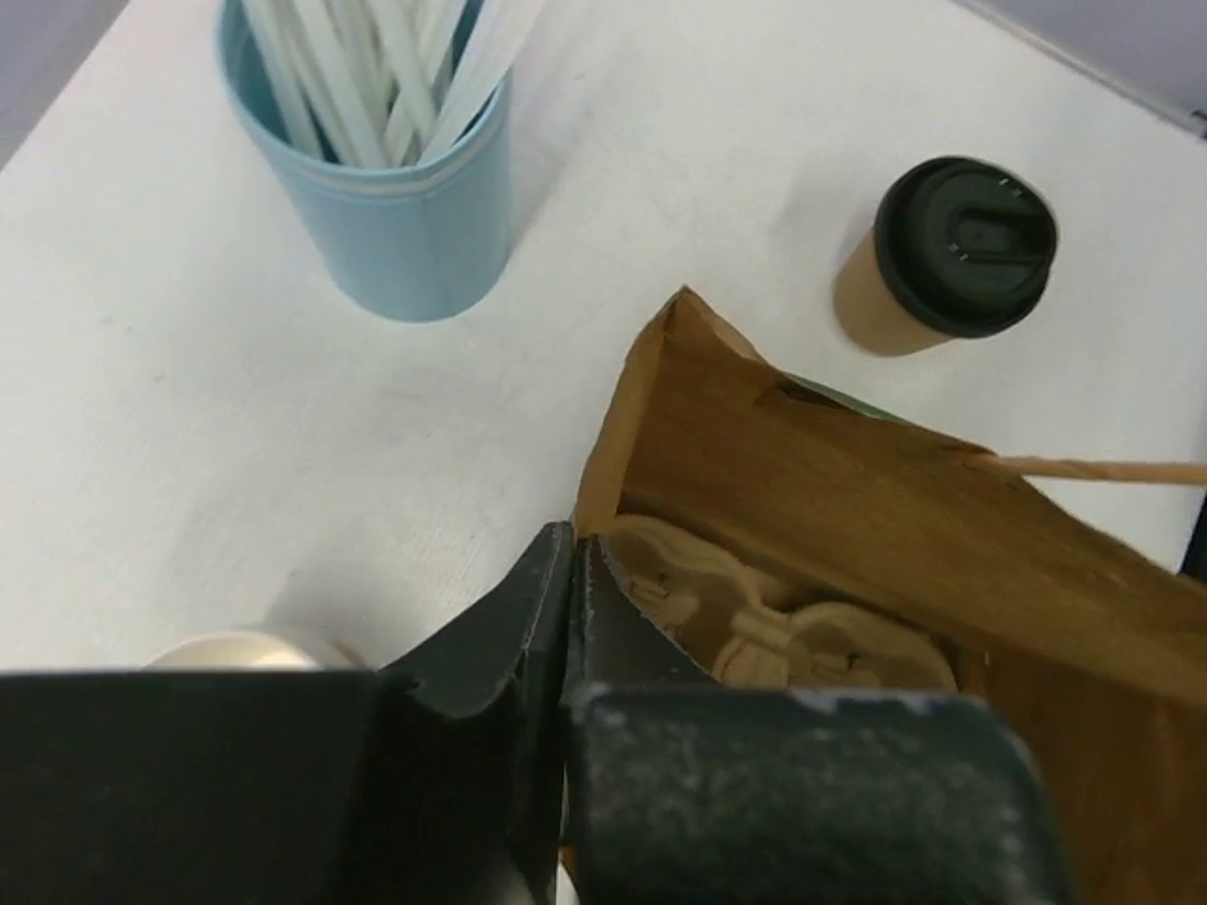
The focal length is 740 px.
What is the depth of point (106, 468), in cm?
37.7
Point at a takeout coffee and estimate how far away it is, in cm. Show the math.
Position in the image: (953, 263)
Edge pixels: (875, 224), (1026, 313)
Apparent size = √((1026 − 875)² + (313 − 224)²) = 175 px
Real size ≈ 8.2 cm
Distance from the camera = focal length × real size / apparent size = 740 × 8.2 / 175 = 34.7 cm
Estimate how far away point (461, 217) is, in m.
0.314
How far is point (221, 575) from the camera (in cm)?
37.6
